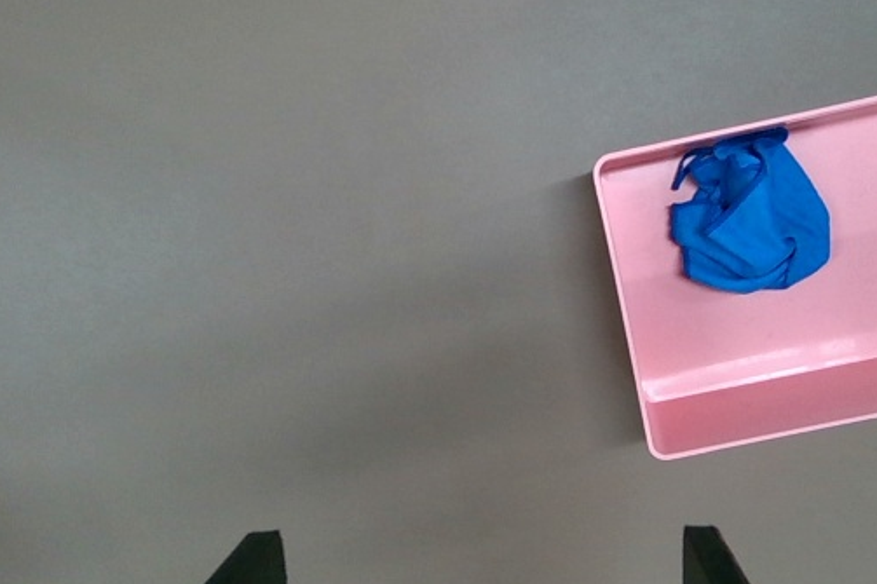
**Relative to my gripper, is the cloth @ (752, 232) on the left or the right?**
Right.

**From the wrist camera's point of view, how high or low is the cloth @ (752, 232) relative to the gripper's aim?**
6.6 centimetres up.

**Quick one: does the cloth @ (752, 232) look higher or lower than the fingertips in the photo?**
Higher.

